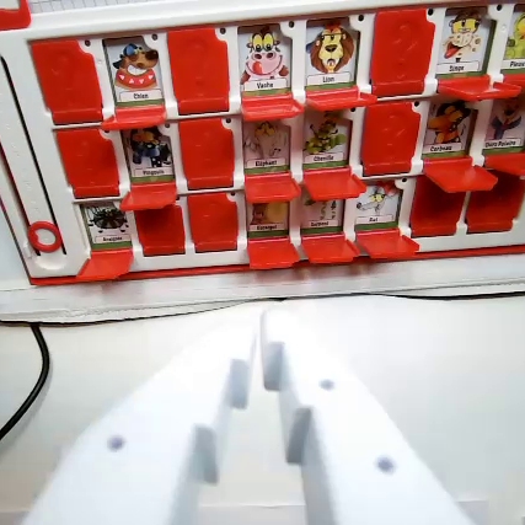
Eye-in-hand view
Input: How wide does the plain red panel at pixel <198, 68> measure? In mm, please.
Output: 28 millimeters
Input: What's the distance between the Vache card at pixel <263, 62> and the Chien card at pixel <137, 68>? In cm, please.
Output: 6.2 centimeters
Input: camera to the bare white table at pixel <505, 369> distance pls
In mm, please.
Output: 261 millimeters
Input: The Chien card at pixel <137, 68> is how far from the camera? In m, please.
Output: 0.210 meters
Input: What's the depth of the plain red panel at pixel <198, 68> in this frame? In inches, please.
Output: 8.1 inches
